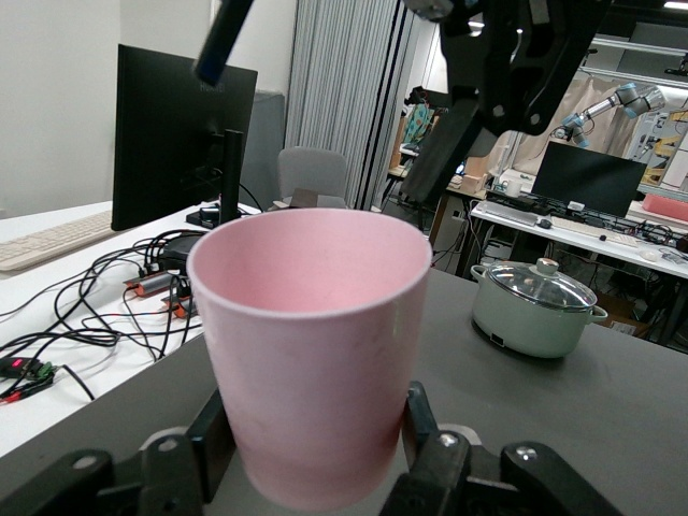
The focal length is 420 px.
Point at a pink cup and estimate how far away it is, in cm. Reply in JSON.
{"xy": [309, 295], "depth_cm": 16.2}
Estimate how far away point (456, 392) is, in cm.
74.7
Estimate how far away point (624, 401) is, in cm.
82.3
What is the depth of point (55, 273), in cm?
86.5
